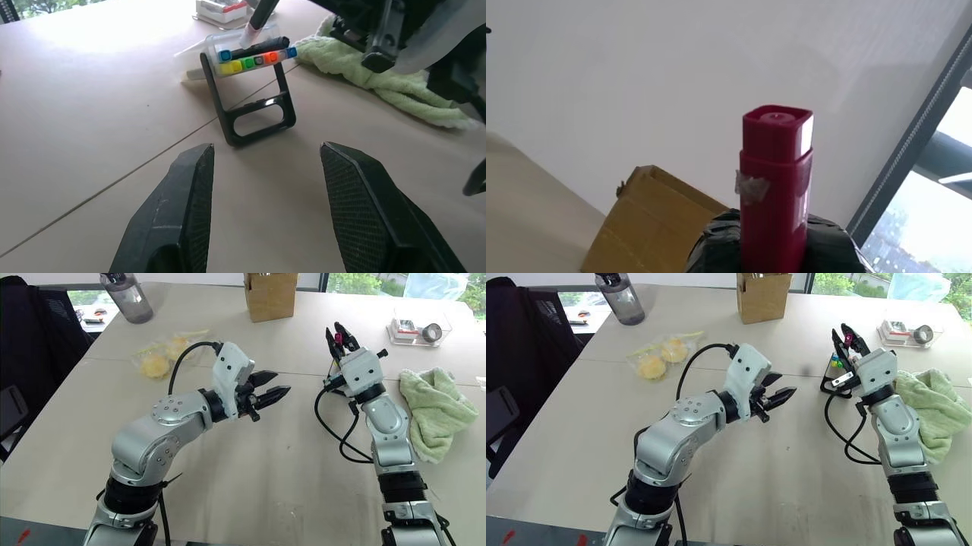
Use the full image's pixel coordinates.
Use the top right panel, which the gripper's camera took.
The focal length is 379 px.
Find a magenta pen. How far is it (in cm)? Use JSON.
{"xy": [776, 198], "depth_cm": 5.9}
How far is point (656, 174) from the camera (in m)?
0.471
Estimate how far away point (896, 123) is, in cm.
74.4
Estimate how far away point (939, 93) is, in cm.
73.1
